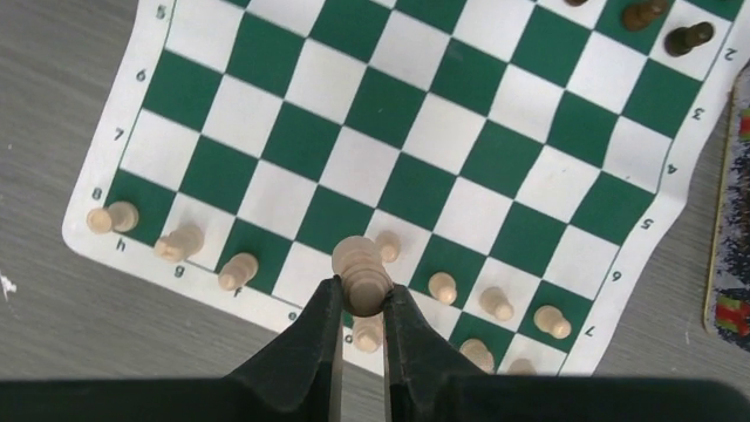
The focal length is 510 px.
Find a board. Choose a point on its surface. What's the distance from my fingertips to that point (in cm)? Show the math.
Where the fingertips would meet: pixel (362, 292), depth ≈ 14.9 cm
Board: pixel (369, 89), depth ≈ 29.2 cm
Forward = object depth - fingertip depth = 29.2 - 14.9 = 14.3 cm
Right of the fingertips ≈ 0.1 cm
Down from the fingertips ≈ -10.0 cm
Straight-line distance = √(forward² + right² + down²) = √(14.3² + 0.1² + (-10.0)²) = 17.4 cm
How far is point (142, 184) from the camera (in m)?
0.296
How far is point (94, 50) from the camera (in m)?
0.286
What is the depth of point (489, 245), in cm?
30.7
